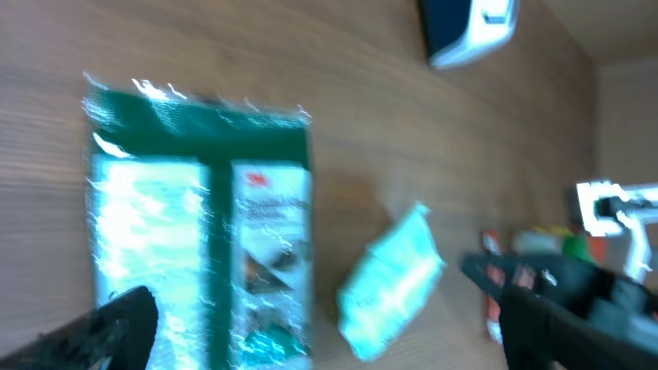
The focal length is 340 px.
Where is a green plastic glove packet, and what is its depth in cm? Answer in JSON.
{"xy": [199, 196], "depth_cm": 19.6}
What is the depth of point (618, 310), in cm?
21.7
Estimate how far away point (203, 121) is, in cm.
20.8
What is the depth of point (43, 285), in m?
0.162
